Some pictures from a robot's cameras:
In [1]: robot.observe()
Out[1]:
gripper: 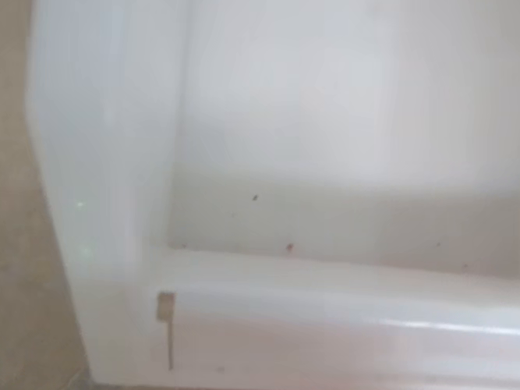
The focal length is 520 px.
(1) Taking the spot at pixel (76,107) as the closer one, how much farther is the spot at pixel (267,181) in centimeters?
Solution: 7.8
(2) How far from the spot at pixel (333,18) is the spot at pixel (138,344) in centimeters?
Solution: 9.5
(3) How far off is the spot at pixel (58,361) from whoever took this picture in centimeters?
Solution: 13.4
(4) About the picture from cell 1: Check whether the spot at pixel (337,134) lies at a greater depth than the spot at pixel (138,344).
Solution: Yep.
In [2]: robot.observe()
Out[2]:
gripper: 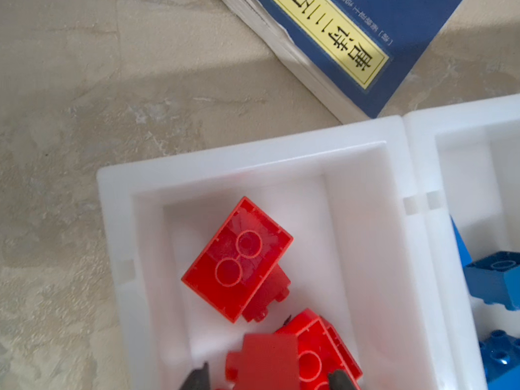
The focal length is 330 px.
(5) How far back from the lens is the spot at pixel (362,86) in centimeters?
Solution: 19.5
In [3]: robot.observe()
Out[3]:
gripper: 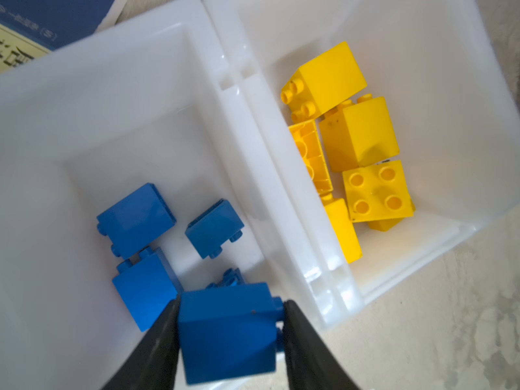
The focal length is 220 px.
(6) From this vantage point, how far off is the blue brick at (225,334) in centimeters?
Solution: 8.3
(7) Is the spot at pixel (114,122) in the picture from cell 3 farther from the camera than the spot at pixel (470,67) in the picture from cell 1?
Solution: Nope.
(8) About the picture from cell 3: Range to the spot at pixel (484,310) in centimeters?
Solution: 21.8
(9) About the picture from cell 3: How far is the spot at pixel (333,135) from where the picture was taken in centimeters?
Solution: 16.4
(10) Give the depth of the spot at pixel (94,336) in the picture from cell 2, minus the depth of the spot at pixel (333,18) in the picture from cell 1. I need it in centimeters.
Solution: 4.2
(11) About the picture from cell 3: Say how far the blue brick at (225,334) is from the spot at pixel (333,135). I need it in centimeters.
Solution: 13.8
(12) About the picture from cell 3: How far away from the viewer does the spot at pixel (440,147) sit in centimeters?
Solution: 15.9
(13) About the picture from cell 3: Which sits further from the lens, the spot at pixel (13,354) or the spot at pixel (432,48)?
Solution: spot at pixel (432,48)
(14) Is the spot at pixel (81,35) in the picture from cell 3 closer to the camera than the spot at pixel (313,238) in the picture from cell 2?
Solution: Yep.
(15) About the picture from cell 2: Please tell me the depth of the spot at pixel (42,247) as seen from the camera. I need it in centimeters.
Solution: 18.8
